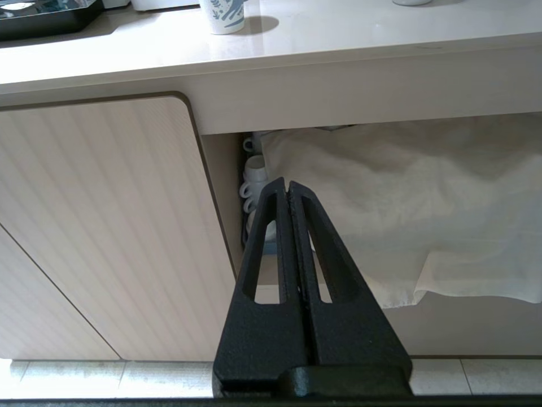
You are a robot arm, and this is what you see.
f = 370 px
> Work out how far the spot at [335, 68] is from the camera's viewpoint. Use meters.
0.451 meters
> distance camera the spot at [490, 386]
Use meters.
0.986 meters
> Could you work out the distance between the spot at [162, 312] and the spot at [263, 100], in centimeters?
60.0 centimeters
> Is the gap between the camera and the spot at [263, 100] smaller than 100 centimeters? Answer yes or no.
yes
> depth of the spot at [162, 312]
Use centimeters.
86.3 centimeters
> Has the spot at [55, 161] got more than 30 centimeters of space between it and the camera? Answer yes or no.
yes
